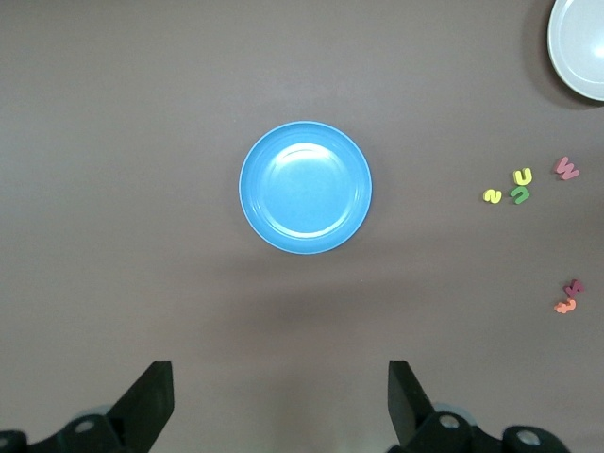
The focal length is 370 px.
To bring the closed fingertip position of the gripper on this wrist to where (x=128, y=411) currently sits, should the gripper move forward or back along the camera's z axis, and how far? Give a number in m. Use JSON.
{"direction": "back", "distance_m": 0.051}

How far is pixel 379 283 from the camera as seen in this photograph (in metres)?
0.593

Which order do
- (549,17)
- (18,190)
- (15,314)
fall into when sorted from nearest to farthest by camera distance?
(549,17)
(18,190)
(15,314)

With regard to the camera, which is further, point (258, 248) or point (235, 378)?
point (235, 378)

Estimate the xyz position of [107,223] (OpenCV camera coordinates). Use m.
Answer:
(-0.319, -0.012, 0.586)

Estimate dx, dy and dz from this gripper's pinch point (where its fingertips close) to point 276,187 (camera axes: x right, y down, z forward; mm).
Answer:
(-33, -129, 399)

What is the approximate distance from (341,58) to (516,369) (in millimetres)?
581

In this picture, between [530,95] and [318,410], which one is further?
[318,410]

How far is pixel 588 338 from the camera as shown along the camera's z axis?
0.601 meters

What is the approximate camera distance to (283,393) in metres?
0.630

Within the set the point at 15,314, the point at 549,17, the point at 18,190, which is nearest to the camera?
the point at 549,17

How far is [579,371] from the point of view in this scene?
2.004ft

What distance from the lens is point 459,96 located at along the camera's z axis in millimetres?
540

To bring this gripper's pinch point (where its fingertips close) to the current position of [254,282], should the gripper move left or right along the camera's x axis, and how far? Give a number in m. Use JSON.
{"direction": "left", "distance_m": 0.072}

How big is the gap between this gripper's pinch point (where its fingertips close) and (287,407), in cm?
53.1

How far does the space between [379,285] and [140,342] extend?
16.37 inches

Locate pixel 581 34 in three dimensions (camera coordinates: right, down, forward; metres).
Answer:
(0.393, -0.278, 0.516)

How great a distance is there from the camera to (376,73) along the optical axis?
537 mm

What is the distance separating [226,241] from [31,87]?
1.228 ft

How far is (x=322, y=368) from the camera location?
0.621 m

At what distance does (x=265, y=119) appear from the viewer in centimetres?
55.2

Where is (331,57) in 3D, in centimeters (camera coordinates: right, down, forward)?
(3.9, -25.5, 53.5)

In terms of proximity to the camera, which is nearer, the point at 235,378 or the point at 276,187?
the point at 276,187

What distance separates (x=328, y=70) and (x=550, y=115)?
1.110 ft

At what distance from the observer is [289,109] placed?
549mm

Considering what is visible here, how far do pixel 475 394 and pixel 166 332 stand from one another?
53.7 cm

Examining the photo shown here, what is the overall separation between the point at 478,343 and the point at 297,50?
0.547 metres
